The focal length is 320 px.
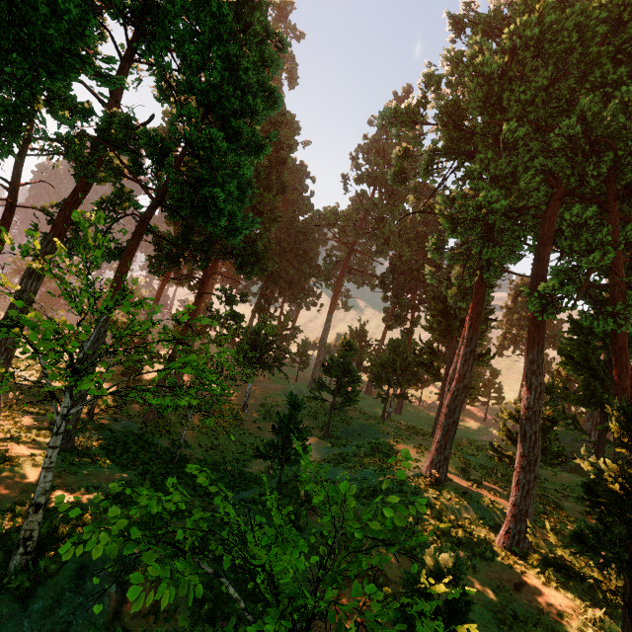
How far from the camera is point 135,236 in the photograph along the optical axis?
48.5ft

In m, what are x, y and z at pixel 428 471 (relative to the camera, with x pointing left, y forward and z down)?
(-5.26, 14.82, 7.29)

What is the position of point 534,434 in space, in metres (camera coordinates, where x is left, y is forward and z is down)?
(-8.05, 11.63, 4.38)

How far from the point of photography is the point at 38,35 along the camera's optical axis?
962 centimetres

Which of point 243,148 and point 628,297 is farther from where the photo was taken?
point 243,148

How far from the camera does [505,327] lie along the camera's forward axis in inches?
1919

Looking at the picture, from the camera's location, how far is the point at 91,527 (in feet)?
10.3

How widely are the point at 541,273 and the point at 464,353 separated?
4807 mm

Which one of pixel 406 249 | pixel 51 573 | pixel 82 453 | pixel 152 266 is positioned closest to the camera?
pixel 51 573

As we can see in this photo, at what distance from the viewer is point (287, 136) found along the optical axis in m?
40.4

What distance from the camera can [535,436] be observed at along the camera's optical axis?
38.1 ft

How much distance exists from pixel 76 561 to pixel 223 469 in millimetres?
11792

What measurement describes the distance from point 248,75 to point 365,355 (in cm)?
4261

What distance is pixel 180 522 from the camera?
390 inches

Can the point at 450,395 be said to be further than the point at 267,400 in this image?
No

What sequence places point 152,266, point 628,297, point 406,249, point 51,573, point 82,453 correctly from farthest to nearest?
point 406,249
point 152,266
point 82,453
point 628,297
point 51,573

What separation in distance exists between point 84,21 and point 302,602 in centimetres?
1923

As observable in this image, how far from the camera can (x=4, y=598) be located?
584 centimetres

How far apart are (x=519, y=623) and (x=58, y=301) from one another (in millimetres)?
73254

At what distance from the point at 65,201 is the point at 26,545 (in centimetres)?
1619

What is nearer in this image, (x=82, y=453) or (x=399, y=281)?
(x=82, y=453)

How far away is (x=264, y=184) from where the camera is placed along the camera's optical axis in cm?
3081

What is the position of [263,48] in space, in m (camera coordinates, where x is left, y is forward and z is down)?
(2.73, 16.34, -13.82)
